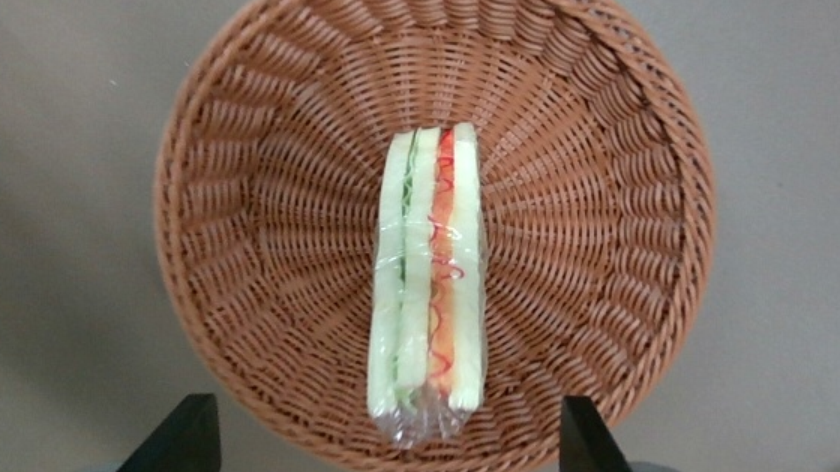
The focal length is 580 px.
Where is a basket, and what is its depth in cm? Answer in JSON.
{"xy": [255, 195], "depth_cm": 35.1}
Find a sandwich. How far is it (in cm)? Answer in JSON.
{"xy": [429, 276], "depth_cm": 27.2}
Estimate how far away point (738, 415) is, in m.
0.374
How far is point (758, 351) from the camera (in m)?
0.363
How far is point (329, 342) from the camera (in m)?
0.366
